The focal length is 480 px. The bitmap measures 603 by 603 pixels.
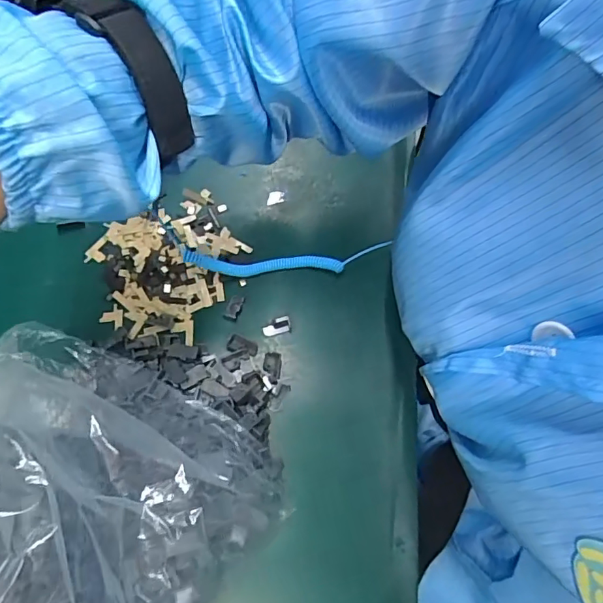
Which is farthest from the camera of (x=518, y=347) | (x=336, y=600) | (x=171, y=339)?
(x=171, y=339)

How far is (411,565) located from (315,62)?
311mm

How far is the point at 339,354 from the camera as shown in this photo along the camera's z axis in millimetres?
372

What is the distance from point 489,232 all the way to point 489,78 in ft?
0.246

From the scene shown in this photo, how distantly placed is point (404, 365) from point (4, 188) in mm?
284

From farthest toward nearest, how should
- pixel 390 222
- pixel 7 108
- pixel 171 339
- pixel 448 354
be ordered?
pixel 390 222 → pixel 171 339 → pixel 448 354 → pixel 7 108

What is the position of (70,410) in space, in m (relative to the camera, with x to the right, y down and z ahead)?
(-0.137, 0.064, 0.286)

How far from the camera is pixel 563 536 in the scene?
21.1cm

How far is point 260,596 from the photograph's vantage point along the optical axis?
31.3 cm

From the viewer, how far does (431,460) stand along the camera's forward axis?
1.232ft

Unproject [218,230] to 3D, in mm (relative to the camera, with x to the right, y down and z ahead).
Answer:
(-68, -59, 401)

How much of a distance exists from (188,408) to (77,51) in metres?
0.221

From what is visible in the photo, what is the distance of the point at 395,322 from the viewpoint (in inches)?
14.83

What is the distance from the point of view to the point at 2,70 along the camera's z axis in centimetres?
16.6

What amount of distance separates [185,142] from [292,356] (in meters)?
0.186

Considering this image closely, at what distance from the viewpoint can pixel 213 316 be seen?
37.8cm

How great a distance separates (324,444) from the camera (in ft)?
1.156

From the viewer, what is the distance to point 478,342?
9.83 inches

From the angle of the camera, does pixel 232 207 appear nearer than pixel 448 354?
No

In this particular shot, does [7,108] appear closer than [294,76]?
Yes

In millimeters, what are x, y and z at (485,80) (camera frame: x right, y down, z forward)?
(86, -103, 226)

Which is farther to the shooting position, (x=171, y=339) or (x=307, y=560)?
(x=171, y=339)

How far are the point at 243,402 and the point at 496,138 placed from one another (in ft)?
0.747
